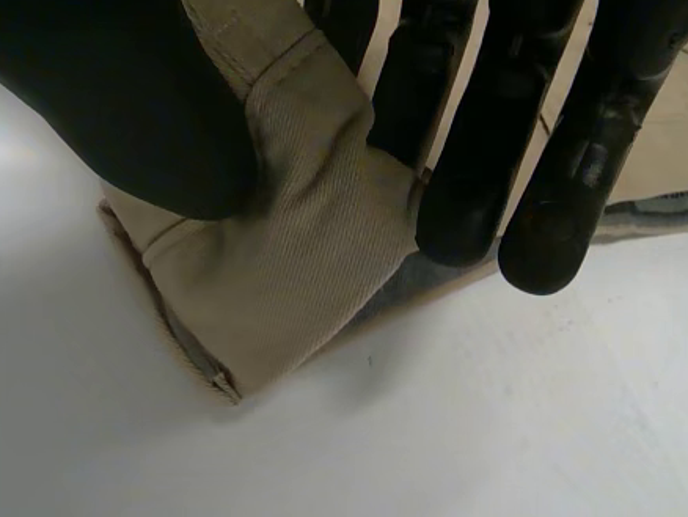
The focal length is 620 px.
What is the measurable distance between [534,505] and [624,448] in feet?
0.16

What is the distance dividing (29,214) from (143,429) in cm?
6.3

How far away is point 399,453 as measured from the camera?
17.7 centimetres

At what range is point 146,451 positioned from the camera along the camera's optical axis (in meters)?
0.15

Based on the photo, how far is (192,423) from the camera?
0.16m

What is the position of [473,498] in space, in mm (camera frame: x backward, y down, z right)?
(-182, 72, 39)

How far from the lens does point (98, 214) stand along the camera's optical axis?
0.547 feet

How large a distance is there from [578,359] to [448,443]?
68 mm

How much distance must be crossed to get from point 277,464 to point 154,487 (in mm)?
31

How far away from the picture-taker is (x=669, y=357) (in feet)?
0.81

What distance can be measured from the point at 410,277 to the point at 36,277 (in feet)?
0.35

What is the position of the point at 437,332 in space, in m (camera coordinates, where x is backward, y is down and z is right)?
(-0.198, 0.024, 0.030)

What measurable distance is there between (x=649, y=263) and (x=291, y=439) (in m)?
0.19

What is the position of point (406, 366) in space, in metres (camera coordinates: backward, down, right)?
(-0.188, 0.033, 0.019)

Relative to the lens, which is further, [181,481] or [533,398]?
[533,398]

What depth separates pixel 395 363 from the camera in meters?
0.19

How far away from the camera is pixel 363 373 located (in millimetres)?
181

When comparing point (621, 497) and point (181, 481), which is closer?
point (181, 481)

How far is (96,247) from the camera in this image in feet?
0.54

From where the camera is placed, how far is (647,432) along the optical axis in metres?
0.23

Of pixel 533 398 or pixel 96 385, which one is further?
pixel 533 398
